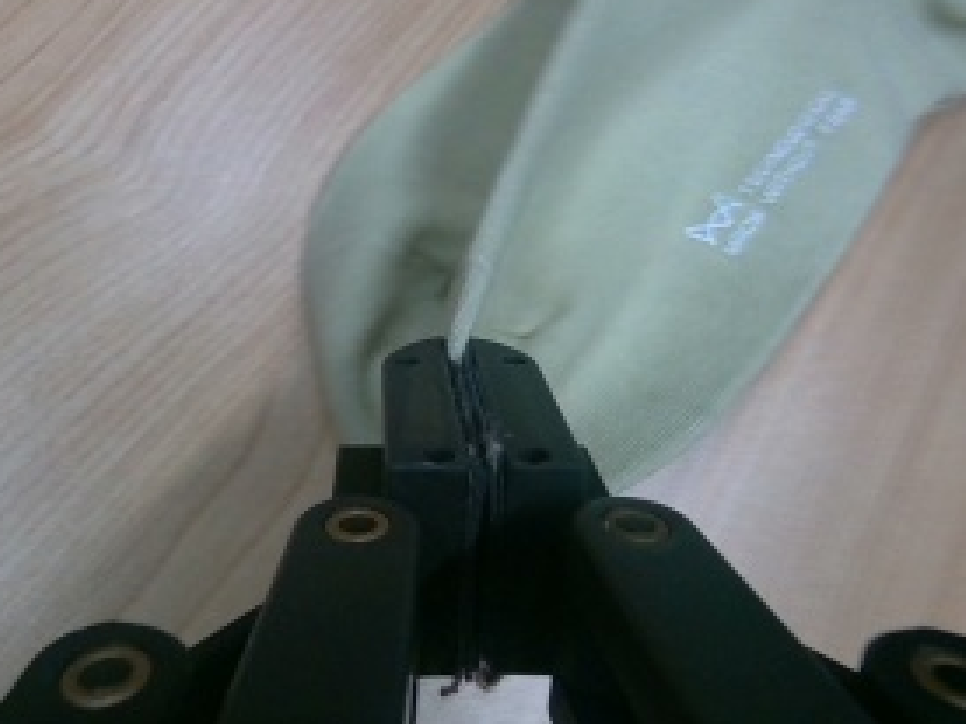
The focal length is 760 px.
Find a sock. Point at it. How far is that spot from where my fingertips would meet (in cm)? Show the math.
Where the fingertips would meet: pixel (446, 432), depth: about 11.4 cm
Sock: pixel (596, 204), depth: about 13.5 cm
Forward = object depth - fingertip depth = 13.5 - 11.4 = 2.1 cm
Right of the fingertips: about 2.8 cm
Down from the fingertips: about -3.9 cm
Distance = sqrt(forward^2 + right^2 + down^2) = sqrt(2.1^2 + 2.8^2 + (-3.9)^2) = 5.2 cm
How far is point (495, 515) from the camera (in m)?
0.079
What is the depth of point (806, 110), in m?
0.166
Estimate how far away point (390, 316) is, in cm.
12.0
